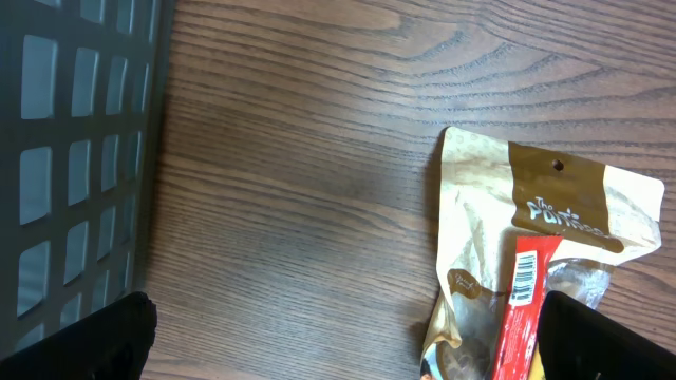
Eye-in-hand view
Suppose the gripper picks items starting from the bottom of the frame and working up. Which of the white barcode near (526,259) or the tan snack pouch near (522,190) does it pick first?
the white barcode
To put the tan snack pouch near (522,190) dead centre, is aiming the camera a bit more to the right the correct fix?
yes
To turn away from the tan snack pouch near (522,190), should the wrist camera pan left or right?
left
